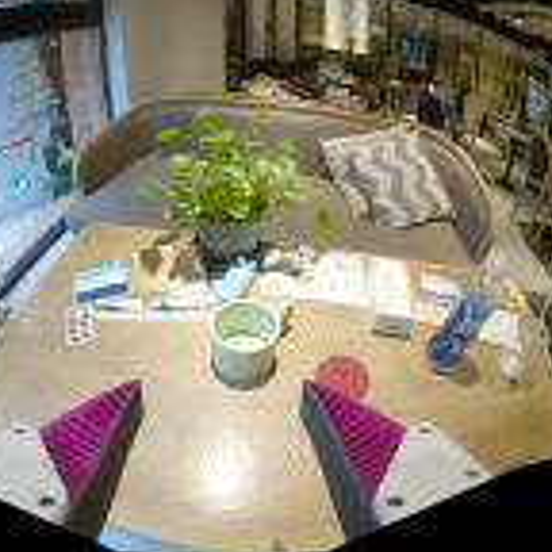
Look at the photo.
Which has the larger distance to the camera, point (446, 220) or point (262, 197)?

point (446, 220)

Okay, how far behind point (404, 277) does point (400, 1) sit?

10.6 ft

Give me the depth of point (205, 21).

7.5 ft

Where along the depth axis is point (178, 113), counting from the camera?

4.9 ft

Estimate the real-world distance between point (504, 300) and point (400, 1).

19.3 ft

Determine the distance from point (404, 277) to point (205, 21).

9.5 ft

